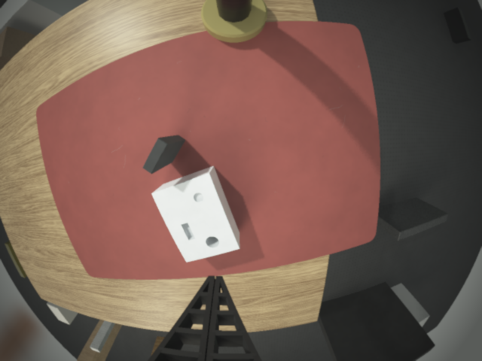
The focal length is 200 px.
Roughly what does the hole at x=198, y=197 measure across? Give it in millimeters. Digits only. 12
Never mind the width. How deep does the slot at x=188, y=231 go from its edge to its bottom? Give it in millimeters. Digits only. 8
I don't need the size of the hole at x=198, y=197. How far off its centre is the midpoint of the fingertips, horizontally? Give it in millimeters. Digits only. 34
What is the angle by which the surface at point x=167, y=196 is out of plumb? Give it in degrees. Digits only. 90
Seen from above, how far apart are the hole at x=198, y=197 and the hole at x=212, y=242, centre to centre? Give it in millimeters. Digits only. 64
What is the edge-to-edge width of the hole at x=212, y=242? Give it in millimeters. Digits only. 18
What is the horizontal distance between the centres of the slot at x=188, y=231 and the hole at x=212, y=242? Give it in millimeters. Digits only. 34
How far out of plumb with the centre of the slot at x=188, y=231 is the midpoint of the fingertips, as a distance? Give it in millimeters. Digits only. 61
